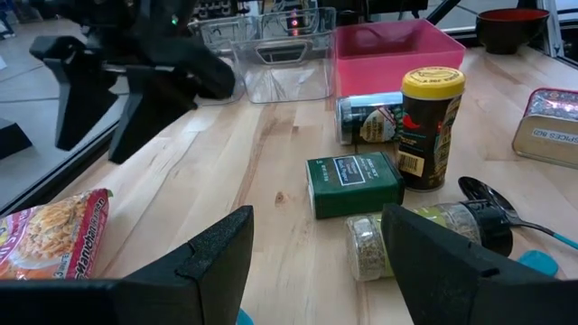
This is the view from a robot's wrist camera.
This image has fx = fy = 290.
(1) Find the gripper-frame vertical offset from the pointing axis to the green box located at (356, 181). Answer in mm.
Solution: The up/down offset of the green box located at (356, 181) from the tool axis, in the tool frame, is 47 millimeters down.
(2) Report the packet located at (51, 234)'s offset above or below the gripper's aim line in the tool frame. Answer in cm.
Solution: The TCP, moving up or down in the gripper's own frame to center on the packet located at (51, 234), needs to go 8 centimeters down.
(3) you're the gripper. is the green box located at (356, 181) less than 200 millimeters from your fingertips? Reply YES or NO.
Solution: YES
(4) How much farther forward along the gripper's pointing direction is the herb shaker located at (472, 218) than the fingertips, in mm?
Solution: Approximately 76 millimeters.
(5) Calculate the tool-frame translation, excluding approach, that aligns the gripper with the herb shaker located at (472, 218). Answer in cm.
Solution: Move the gripper 11 centimeters right and 4 centimeters down.
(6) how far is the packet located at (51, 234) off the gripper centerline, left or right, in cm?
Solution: About 20 centimeters left, I think.
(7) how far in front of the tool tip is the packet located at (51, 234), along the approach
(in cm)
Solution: Approximately 10 centimeters.
